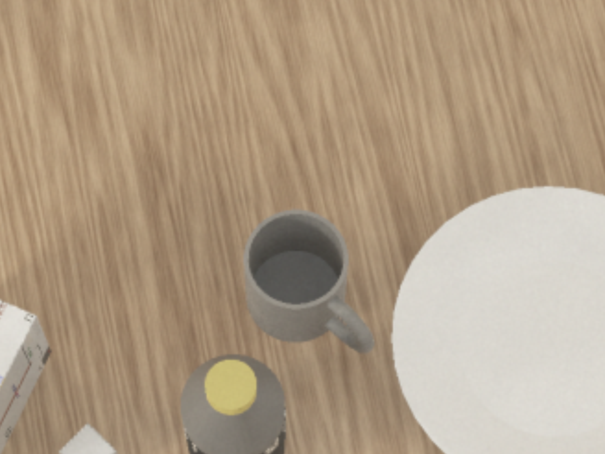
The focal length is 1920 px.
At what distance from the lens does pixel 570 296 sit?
129.2cm

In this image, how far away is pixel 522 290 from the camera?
4.243ft

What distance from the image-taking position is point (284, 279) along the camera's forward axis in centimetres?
129.4

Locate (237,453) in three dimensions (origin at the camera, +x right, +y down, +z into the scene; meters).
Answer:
(-0.039, 0.135, 1.147)

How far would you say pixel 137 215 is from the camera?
1.31 meters

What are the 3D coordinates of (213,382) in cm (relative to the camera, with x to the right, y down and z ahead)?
(-5.2, 9.1, 111.5)

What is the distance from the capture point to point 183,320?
4.227ft

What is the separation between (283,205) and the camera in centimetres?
131.7

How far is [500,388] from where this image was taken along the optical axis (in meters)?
1.27

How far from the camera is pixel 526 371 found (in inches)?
50.16

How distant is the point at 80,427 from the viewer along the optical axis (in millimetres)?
1263
